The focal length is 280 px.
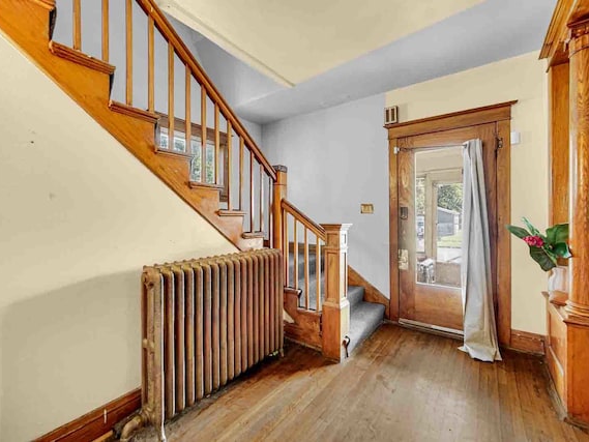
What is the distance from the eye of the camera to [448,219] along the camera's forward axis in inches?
113

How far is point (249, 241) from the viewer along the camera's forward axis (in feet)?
7.71

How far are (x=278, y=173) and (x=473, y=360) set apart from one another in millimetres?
2346

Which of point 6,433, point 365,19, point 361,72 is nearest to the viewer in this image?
point 6,433

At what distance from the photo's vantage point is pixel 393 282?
124 inches

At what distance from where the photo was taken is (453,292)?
9.32 feet

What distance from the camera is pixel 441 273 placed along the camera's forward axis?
2924 mm

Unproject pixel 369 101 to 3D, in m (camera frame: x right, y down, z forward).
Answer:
(0.91, -1.45, 3.38)

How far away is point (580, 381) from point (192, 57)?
314 cm

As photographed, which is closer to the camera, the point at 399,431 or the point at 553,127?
the point at 399,431

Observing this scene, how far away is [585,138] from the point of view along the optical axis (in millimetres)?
1623

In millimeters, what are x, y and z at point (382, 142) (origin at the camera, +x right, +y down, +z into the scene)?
(1049, -936, 3284)

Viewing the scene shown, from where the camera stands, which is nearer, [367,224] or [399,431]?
[399,431]

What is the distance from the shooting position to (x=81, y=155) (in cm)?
146

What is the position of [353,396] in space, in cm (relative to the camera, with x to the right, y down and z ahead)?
(40, 120, 188)

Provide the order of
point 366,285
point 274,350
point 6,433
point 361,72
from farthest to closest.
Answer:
point 366,285 → point 361,72 → point 274,350 → point 6,433

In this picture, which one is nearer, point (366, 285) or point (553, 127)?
point (553, 127)

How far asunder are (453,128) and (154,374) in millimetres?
3236

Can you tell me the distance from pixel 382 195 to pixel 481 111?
1246 millimetres

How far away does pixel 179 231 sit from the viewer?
1885mm

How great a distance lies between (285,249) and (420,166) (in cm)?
176

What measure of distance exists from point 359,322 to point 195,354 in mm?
1664

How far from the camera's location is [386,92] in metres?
3.22
